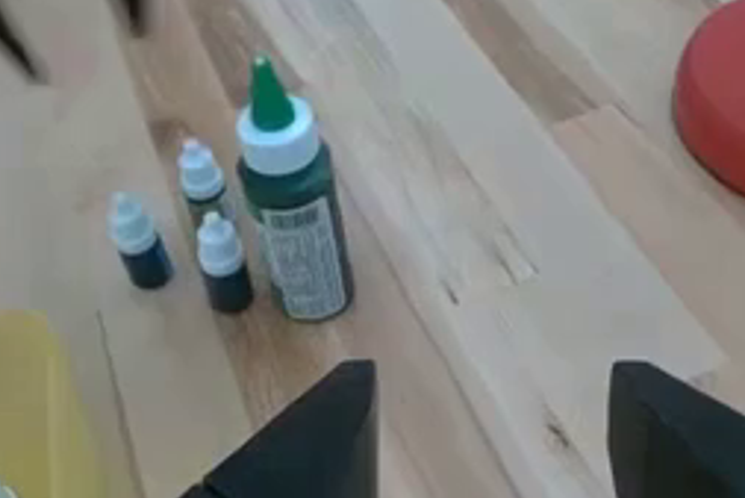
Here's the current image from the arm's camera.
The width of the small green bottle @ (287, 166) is 3 cm.
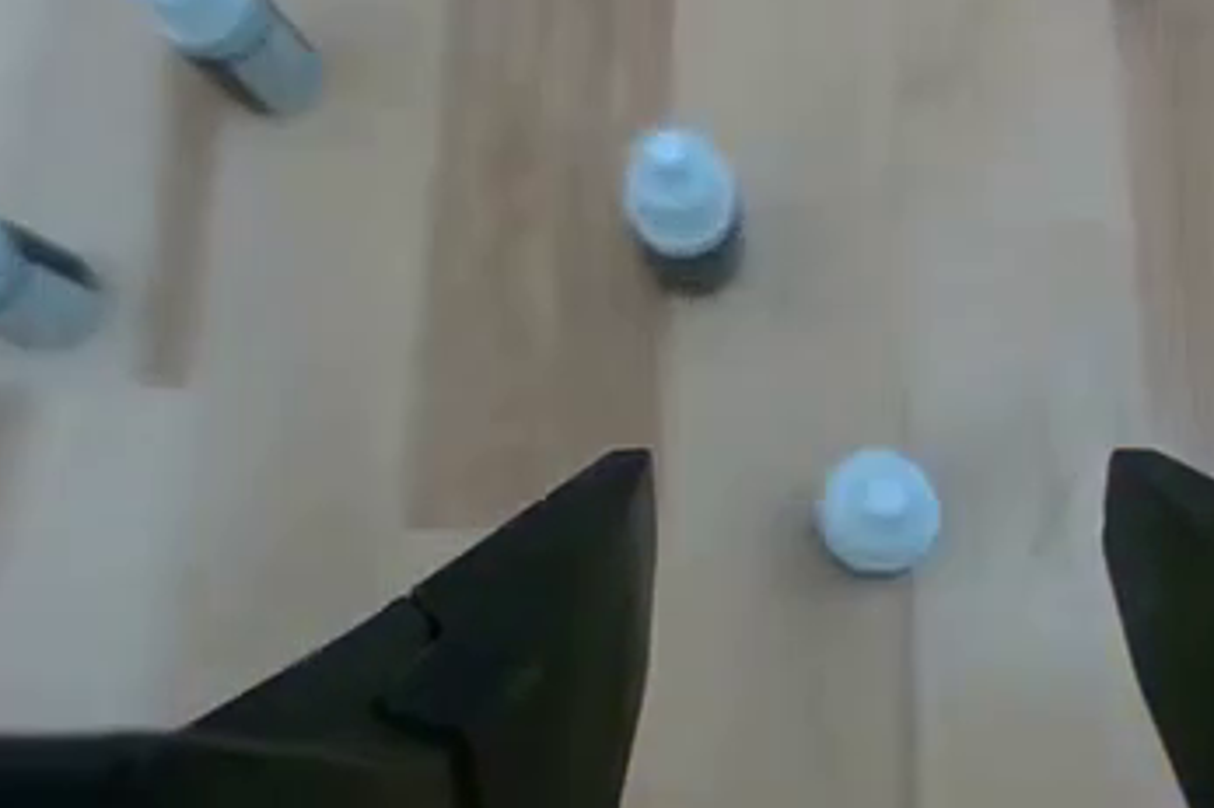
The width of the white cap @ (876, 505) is 2 cm.
